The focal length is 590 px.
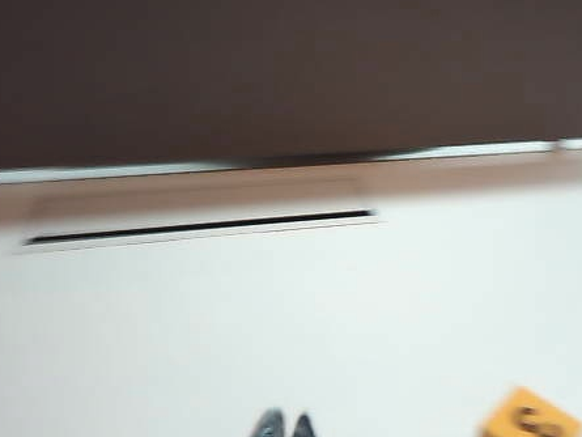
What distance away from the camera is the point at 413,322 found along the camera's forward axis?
0.54 meters

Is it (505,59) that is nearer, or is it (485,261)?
(485,261)

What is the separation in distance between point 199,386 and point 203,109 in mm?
376

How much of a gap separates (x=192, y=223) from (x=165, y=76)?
17.8cm

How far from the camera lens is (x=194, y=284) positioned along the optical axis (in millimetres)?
597

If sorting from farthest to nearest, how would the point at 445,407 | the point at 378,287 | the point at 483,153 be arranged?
the point at 483,153, the point at 378,287, the point at 445,407

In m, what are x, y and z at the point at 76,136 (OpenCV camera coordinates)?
(-0.257, -0.099, 0.745)

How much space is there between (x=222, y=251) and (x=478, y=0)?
1.407 feet

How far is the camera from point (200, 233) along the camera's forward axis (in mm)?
674

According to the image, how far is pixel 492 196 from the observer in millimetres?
742

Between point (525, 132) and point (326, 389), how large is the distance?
529 millimetres

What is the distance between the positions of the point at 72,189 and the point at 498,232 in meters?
0.52

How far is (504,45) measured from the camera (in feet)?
2.43

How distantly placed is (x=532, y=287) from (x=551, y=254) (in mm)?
69

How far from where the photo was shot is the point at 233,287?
1.940 ft

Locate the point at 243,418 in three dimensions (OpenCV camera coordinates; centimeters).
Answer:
(-3.5, 14.9, 45.7)

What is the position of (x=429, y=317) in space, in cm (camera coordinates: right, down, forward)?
(12.9, 9.2, 54.7)

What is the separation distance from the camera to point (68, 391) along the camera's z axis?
48.5cm

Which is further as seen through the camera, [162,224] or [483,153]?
[483,153]

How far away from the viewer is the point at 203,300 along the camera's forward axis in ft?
1.88

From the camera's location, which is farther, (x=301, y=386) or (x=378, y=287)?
(x=378, y=287)

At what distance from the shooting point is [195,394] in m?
0.48

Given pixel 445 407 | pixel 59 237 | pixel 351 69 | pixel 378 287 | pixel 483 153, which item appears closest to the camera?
pixel 445 407
